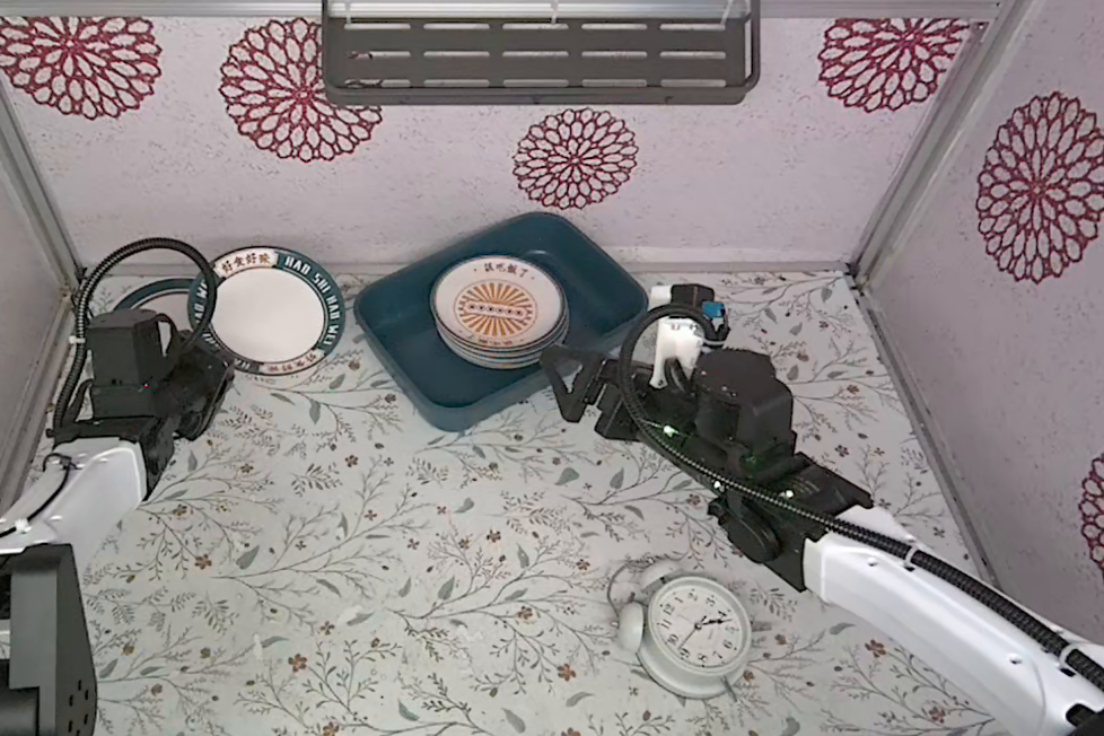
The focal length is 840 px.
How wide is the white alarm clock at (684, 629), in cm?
13.6
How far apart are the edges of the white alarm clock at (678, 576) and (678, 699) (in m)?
0.121
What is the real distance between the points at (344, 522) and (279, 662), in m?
0.175
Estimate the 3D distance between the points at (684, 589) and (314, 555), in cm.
40.7
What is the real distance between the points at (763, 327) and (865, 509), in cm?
64.5
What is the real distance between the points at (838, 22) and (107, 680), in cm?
110.8
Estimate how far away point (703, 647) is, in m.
0.846
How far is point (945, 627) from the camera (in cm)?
49.7
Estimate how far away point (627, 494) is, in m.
1.009
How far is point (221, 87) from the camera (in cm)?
105.7
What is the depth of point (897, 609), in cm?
52.6
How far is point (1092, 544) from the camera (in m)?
0.875
